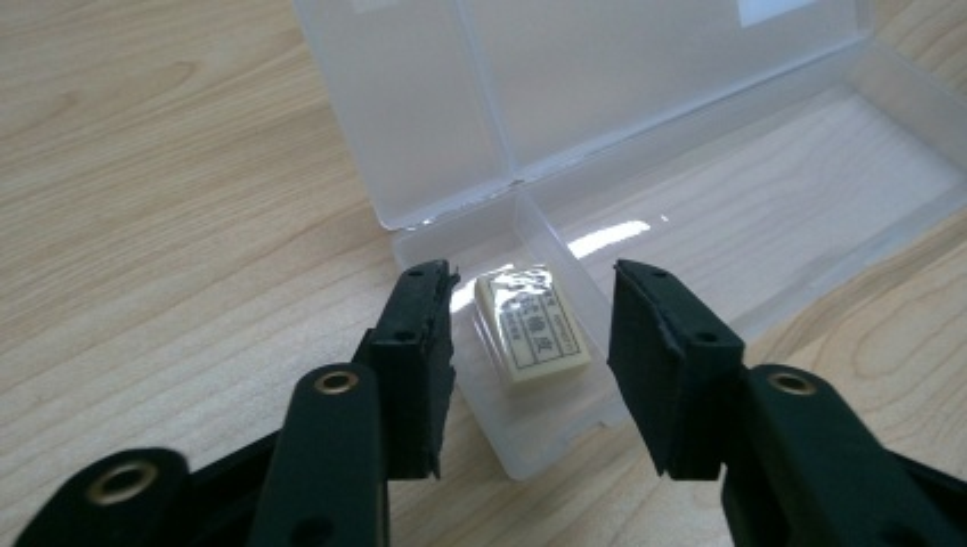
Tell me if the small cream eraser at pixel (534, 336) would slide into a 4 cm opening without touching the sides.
Yes.

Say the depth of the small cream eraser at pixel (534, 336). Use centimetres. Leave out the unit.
13.7

